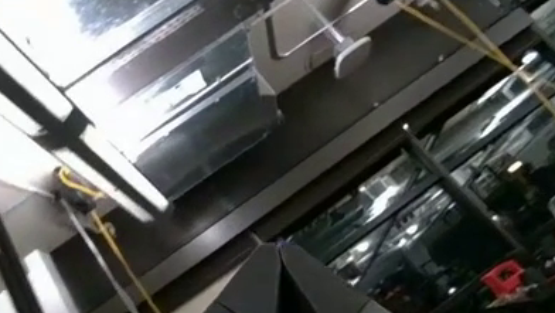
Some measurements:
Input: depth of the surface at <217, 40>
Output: It's about 252.8 cm away.
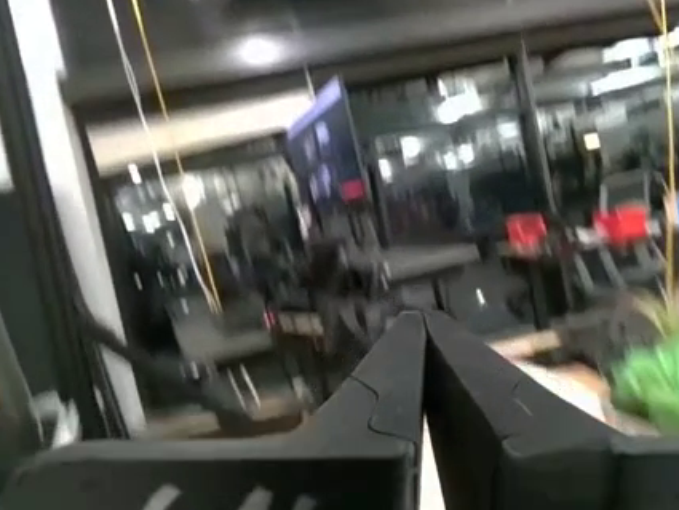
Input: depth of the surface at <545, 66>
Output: It's about 341.8 cm away.
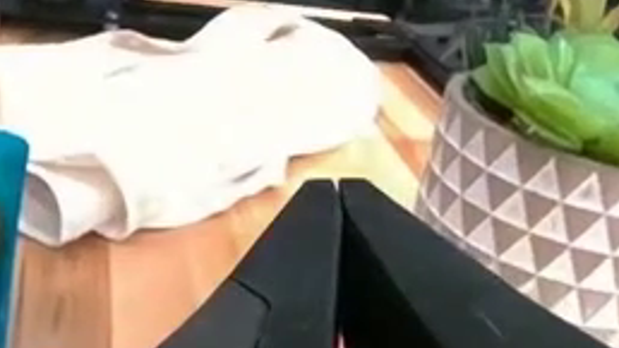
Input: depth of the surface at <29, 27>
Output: It's about 70.0 cm away.
